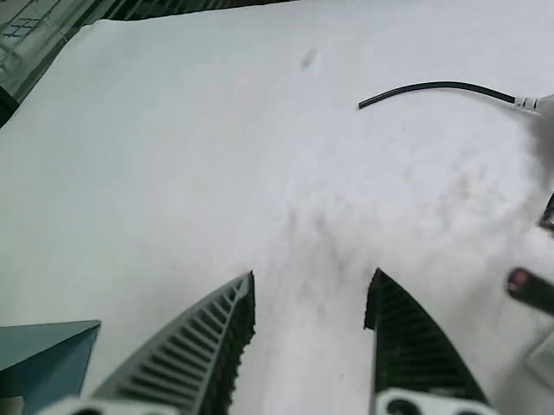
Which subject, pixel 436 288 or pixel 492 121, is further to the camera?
pixel 492 121

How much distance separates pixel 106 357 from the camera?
23.6cm

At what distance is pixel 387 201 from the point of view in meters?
0.247

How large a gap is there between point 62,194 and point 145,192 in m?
0.073

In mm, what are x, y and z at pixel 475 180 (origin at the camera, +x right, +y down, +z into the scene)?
(125, -14, 240)

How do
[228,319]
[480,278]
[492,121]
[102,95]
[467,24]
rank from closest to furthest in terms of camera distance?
[228,319] < [480,278] < [492,121] < [467,24] < [102,95]

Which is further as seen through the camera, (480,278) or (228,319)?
(480,278)

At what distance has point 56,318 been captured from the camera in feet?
0.847

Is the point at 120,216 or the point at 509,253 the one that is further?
the point at 120,216

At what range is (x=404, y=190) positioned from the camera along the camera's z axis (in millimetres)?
248

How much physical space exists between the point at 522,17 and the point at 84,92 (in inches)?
14.69

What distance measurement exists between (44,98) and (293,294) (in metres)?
0.316

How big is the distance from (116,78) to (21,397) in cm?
27.1

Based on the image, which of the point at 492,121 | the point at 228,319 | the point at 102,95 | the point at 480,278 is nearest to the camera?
the point at 228,319

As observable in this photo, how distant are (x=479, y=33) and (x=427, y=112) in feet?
0.279

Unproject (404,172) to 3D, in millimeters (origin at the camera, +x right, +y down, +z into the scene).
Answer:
(88, -19, 255)

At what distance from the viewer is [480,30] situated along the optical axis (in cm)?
29.8

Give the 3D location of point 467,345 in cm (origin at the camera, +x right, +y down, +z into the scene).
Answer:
(9.9, 7.1, 19.8)

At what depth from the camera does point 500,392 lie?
185 millimetres

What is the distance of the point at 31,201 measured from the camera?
31.6cm

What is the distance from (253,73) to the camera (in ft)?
1.095

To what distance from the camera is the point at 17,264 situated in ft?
0.944

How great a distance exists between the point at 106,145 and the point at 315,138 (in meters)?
0.174
